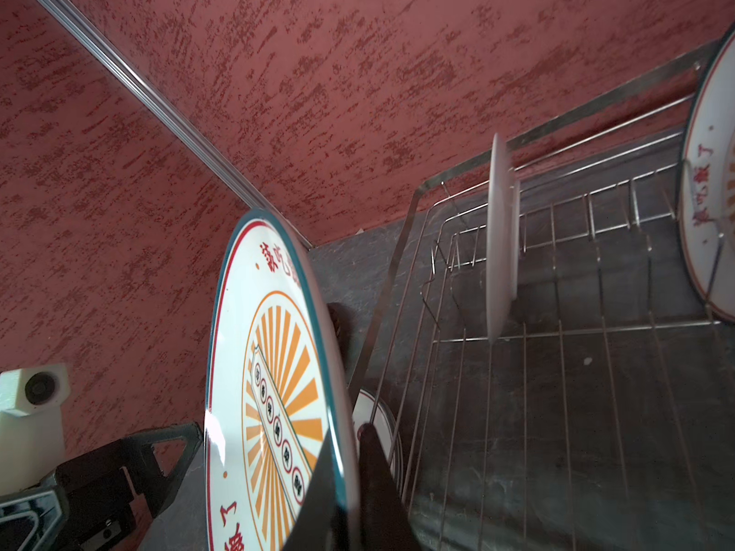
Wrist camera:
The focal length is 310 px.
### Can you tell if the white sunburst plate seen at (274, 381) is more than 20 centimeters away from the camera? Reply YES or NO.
NO.

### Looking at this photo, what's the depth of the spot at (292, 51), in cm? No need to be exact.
It's 49 centimeters away.

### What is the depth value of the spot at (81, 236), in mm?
Maybe 569 millimeters.

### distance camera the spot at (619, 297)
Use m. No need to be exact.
Its depth is about 0.30 meters.

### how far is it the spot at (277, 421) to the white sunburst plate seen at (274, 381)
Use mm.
Just about 17 millimeters.

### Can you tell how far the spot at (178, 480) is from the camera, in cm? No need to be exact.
24 centimeters or so.

